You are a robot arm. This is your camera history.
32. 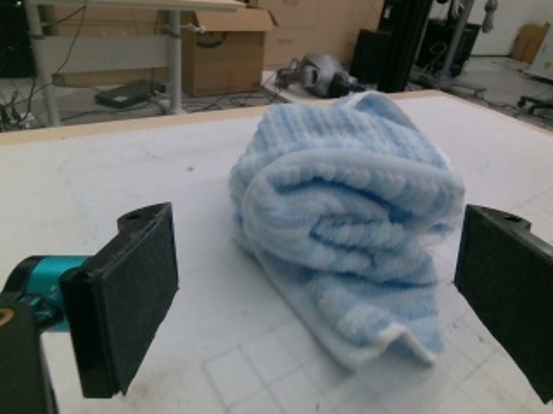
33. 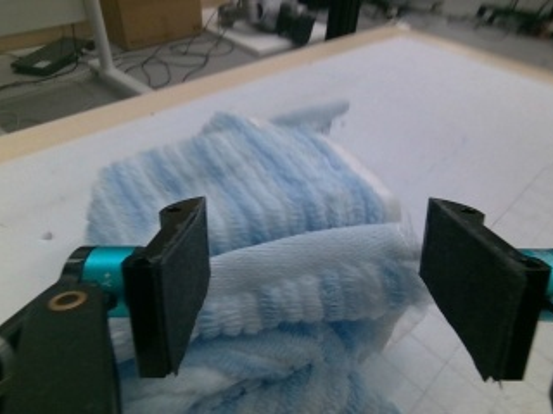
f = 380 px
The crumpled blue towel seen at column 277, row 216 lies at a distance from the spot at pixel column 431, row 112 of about 0.283 metres.
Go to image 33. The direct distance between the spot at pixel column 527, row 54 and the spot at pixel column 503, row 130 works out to 2.704 metres.
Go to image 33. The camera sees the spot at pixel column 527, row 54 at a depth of 2.432 metres.
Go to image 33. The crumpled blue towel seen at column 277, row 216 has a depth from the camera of 0.142 metres.
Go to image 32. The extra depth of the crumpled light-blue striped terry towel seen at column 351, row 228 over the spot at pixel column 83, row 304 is 0.131 metres.
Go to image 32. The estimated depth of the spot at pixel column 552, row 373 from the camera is 0.069 metres.
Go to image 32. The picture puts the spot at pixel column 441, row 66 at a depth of 3.351 metres.
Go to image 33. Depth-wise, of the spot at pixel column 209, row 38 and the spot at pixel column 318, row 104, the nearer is the spot at pixel column 318, row 104.
